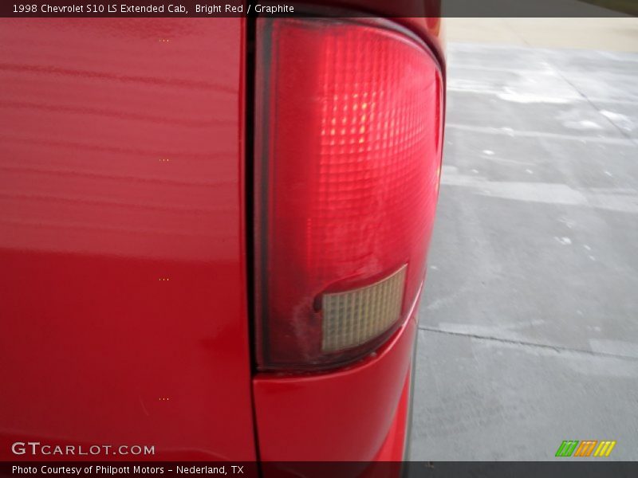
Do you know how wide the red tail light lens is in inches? 8.0
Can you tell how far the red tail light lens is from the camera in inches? 35.7
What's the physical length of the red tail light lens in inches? 15.4
